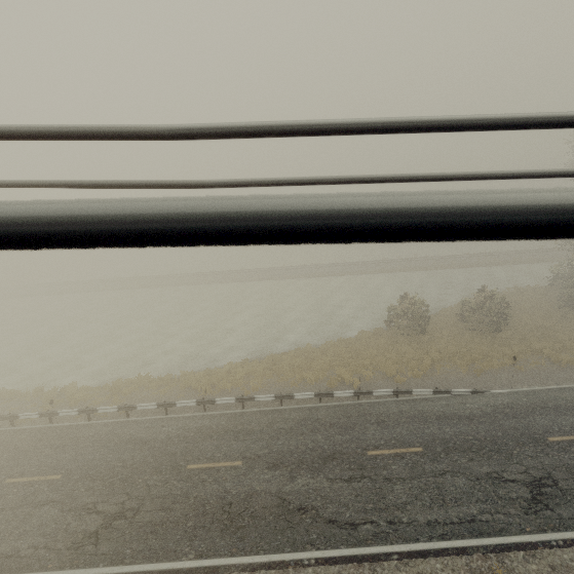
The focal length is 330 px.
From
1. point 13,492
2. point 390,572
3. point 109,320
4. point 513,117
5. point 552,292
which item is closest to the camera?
point 513,117

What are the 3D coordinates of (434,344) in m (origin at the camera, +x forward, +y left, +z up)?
(22.30, -10.00, -3.85)

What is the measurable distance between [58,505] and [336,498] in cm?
1021

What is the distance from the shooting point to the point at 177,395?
19331 mm

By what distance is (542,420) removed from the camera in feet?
48.1

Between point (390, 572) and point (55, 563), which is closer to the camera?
point (390, 572)

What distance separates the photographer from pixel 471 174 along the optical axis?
2.87 m

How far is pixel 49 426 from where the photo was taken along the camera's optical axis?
17220mm

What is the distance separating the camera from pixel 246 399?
55.8 ft

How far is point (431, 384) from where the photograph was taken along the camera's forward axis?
18403 mm

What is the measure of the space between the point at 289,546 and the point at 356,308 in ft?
77.7

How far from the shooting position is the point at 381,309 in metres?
31.5

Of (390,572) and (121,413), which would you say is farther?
(121,413)

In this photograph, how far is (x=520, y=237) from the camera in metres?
0.51

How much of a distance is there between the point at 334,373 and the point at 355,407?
3782mm

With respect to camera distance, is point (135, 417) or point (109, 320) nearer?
point (135, 417)

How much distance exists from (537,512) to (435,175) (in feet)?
43.7

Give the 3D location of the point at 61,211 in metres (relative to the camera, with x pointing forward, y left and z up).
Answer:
(0.50, 0.35, 0.12)

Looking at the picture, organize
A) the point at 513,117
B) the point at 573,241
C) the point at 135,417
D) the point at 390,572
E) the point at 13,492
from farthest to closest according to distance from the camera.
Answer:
the point at 573,241 > the point at 135,417 > the point at 13,492 > the point at 390,572 > the point at 513,117
